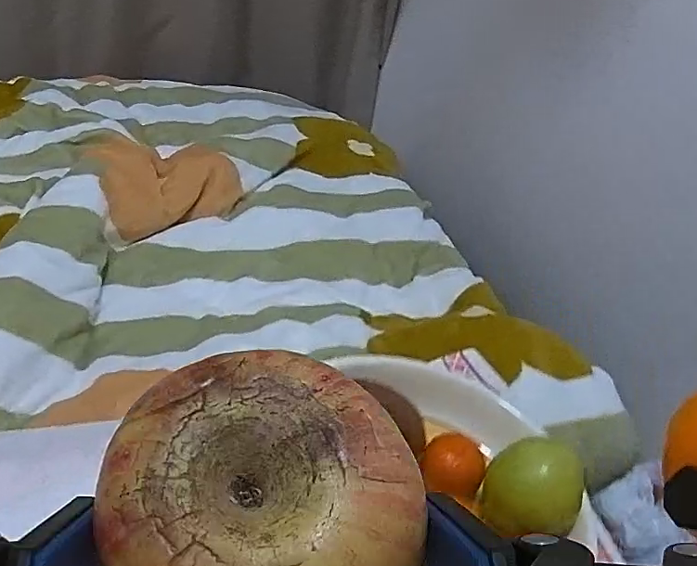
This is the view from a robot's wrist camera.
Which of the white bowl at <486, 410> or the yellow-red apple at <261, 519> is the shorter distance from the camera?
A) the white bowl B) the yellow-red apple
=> B
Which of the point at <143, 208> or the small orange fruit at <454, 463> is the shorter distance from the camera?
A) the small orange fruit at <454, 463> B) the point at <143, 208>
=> A
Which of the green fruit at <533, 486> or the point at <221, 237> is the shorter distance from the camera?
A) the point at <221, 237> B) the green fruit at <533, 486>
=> B
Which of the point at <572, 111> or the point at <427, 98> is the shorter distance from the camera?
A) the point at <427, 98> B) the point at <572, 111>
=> B
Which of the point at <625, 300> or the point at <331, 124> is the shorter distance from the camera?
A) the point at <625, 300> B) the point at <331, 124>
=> A
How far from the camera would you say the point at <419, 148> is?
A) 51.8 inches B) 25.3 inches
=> A
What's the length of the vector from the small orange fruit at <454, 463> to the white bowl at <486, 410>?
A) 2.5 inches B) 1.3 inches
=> A
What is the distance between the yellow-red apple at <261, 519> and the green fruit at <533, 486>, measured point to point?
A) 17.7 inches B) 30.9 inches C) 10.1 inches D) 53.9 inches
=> C
